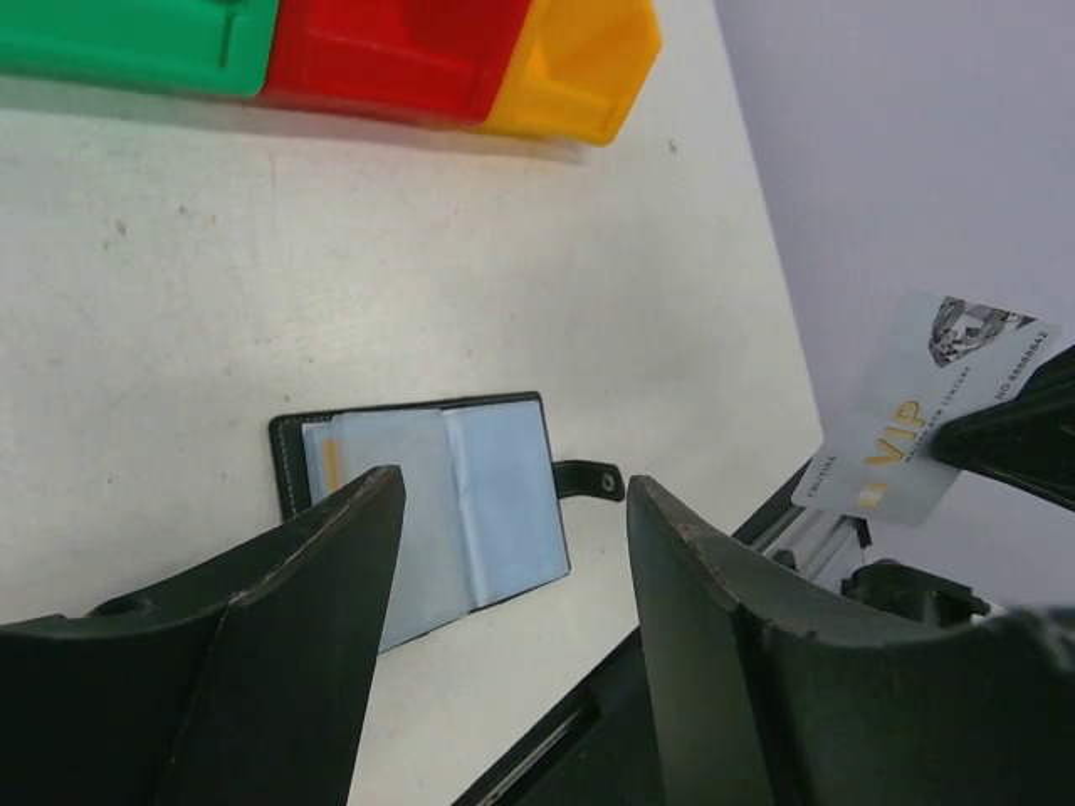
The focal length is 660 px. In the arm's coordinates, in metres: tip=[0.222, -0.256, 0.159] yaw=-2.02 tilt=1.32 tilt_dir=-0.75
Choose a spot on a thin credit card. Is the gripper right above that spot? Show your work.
Thin credit card: pixel (953, 356)
Where the gripper would land: (232, 529)
Error right in the picture ≈ 0.120 m
Error up in the picture ≈ 0.049 m
Picture right, in the arm's axes = (cos(yaw), sin(yaw)) = (cos(-2.02), sin(-2.02)) = (-0.434, -0.901)
Picture up, in the arm's axes = (-sin(yaw), cos(yaw)) = (0.901, -0.434)
Move = error right * picture right + error up * picture up = 0.120 * (-0.434, -0.901) + 0.049 * (0.901, -0.434) = (-0.008, -0.129) m
Target = tip + move = (0.222, -0.256) + (-0.008, -0.129) = (0.214, -0.385) m
Distance to move = sqrt((-0.008)^2 + (-0.129)^2) = 0.129 m
Lined up (within 0.02 m)? 0.129 >= 0.02, so no
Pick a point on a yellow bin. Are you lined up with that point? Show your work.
Yellow bin: pixel (583, 57)
Where the gripper would land: (232, 529)
Error right in the picture ≈ 0.157 m
Error up in the picture ≈ 0.303 m
Picture right, in the arm's axes = (cos(yaw), sin(yaw)) = (cos(-2.02), sin(-2.02)) = (-0.434, -0.901)
Picture up, in the arm's axes = (-sin(yaw), cos(yaw)) = (0.901, -0.434)
Move = error right * picture right + error up * picture up = 0.157 * (-0.434, -0.901) + 0.303 * (0.901, -0.434) = (0.205, -0.273) m
Target = tip + move = (0.222, -0.256) + (0.205, -0.273) = (0.427, -0.529) m
Distance to move = sqrt(0.205^2 + (-0.273)^2) = 0.341 m
Lined up (within 0.02 m)? 0.341 >= 0.02, so no
